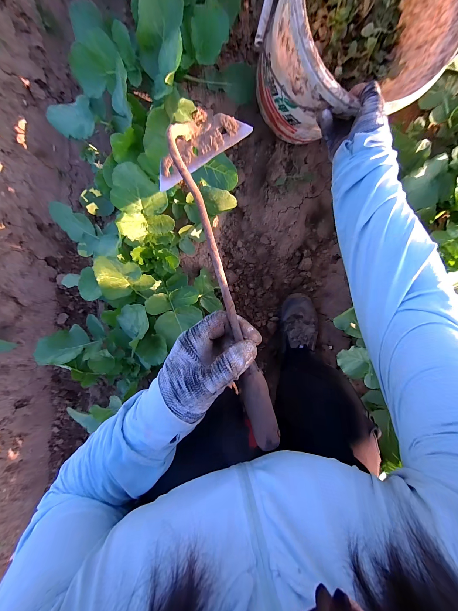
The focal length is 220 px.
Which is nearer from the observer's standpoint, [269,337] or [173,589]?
[173,589]

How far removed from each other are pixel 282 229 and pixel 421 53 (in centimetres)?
35.7

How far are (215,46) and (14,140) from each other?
51.8cm

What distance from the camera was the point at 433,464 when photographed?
0.15 metres

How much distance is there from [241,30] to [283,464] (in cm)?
84.0

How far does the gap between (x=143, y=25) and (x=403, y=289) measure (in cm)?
57.6

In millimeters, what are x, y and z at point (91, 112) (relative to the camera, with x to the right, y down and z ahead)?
(-281, -396, 442)

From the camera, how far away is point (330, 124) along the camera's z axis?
1.097ft

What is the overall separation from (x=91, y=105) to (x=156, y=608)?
0.70 meters

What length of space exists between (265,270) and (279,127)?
32.6cm

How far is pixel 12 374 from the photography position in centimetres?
60.5

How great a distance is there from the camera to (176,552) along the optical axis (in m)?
0.15

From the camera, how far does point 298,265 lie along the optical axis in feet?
2.07

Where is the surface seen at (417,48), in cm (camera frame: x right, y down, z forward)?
(31.6, -43.0, 36.2)

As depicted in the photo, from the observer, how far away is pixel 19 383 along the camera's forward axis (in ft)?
2.04

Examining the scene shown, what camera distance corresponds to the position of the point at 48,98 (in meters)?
0.55

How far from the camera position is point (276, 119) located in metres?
0.46

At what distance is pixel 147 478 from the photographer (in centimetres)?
22.1

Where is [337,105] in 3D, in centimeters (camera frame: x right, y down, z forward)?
(16.1, -29.7, 32.0)

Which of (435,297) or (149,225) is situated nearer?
(435,297)

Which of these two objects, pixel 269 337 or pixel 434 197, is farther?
pixel 269 337

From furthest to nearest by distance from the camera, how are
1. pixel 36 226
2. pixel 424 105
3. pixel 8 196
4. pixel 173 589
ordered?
pixel 36 226
pixel 8 196
pixel 424 105
pixel 173 589

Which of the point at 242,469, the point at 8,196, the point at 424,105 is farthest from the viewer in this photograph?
the point at 8,196
